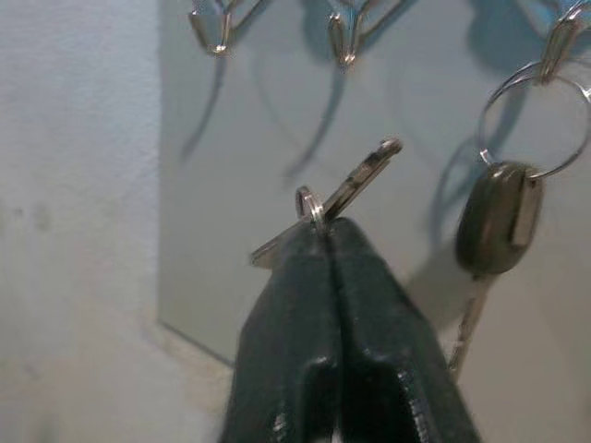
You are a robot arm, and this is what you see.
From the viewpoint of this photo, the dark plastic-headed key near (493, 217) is 111 millimeters away.
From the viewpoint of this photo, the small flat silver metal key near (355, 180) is 116 millimeters away.
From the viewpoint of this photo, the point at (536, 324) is 115 millimeters away.
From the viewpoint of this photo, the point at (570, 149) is 102 millimeters away.
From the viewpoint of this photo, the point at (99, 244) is 265 millimeters away.
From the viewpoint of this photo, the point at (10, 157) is 324 millimeters away.
